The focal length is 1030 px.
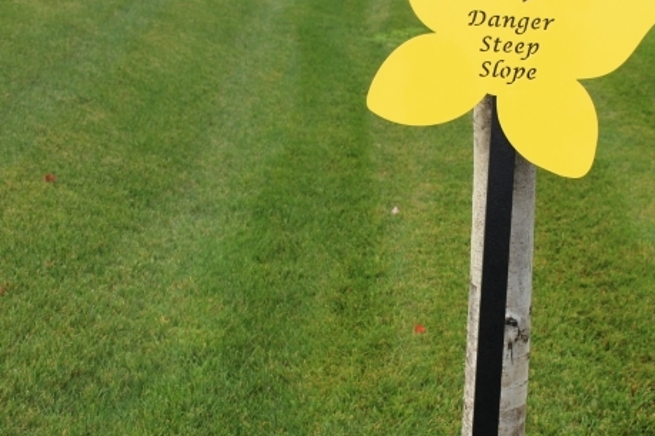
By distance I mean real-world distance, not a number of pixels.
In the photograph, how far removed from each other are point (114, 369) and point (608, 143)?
4.13 meters

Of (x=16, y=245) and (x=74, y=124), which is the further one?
(x=74, y=124)

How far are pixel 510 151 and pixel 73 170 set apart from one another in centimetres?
400

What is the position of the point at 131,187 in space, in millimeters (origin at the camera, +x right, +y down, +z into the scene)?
(-1087, -170, 5833)

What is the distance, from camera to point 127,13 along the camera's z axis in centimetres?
910

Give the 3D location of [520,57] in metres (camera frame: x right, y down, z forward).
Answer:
(0.42, -0.35, 2.20)

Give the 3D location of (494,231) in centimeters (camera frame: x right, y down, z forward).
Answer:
(38, 3, 230)

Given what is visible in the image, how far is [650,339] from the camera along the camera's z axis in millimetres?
4411

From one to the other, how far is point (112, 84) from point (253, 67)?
1473 millimetres

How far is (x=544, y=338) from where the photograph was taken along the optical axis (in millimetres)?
4432

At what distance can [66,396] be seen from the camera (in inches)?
154

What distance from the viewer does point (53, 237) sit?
5.05 meters

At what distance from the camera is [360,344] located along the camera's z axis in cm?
442

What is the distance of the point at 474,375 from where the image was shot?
2.38 metres

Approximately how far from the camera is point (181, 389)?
13.1 ft

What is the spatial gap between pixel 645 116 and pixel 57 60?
429cm

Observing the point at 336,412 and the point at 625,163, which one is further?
the point at 625,163

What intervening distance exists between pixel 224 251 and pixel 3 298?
44.5 inches

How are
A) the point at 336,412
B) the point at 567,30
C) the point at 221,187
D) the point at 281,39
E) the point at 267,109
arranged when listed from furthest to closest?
the point at 281,39 → the point at 267,109 → the point at 221,187 → the point at 336,412 → the point at 567,30

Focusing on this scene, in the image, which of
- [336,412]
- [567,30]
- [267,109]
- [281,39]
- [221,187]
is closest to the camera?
[567,30]

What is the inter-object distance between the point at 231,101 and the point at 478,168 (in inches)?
207

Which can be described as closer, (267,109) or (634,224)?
(634,224)

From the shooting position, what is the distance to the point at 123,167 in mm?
6041
